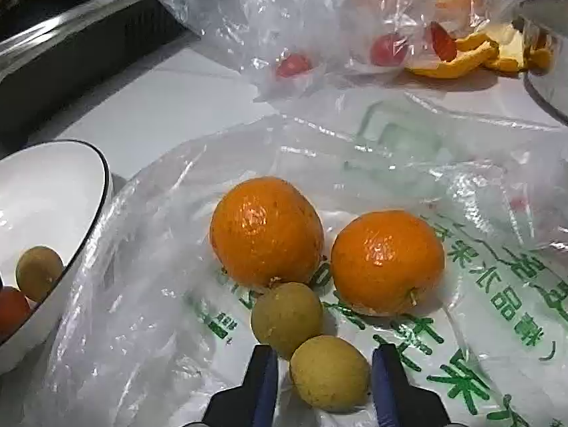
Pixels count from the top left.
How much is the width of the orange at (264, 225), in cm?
About 4.1 centimeters

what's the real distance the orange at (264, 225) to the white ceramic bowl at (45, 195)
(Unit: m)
About 0.174 meters

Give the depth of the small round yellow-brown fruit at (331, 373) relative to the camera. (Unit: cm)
About 12.1 centimeters

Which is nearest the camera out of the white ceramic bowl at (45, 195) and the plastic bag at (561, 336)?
The plastic bag

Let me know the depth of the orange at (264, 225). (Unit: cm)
About 13.9 centimeters

